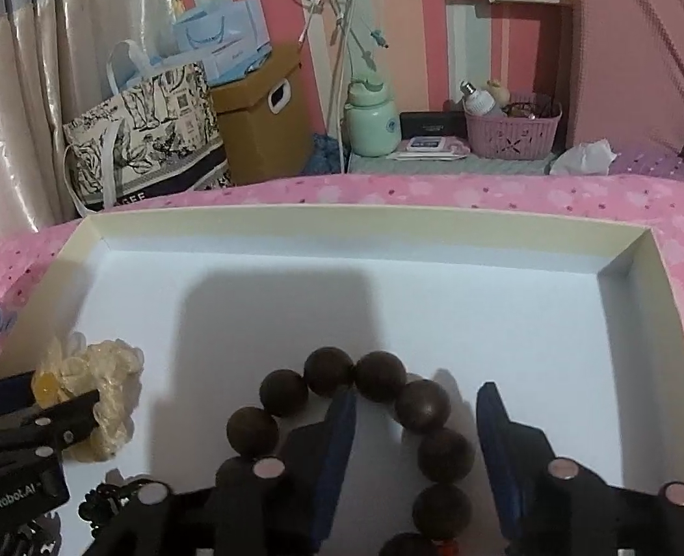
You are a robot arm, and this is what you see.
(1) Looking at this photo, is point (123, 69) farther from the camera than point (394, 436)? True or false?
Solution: True
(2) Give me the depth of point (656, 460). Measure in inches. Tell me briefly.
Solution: Point (656, 460) sits 3.8 inches from the camera.
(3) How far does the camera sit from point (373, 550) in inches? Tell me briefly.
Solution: The image puts point (373, 550) at a depth of 4.4 inches.
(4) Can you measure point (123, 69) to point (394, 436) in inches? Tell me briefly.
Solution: From point (123, 69) to point (394, 436) it is 30.4 inches.
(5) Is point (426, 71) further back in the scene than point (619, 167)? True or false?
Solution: True
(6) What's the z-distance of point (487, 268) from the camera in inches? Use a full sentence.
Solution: The estimated depth of point (487, 268) from the camera is 6.9 inches.
